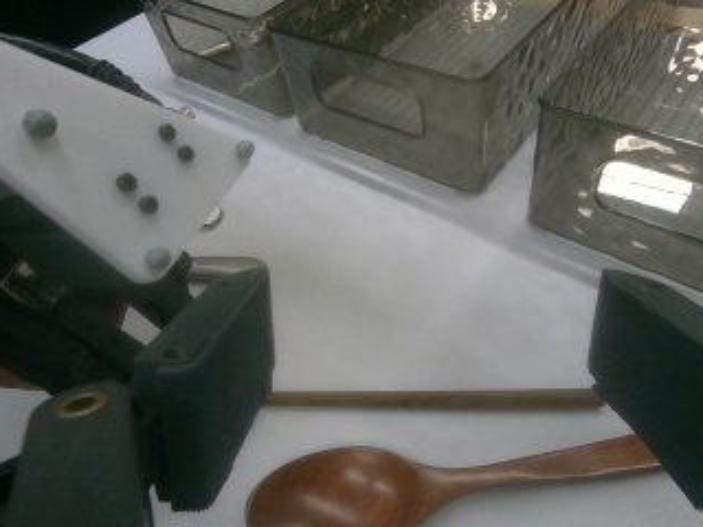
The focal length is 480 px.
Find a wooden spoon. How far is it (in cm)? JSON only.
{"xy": [385, 488], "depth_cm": 17.4}
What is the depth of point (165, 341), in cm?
6.9
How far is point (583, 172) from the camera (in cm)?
22.1
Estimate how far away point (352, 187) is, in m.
0.306
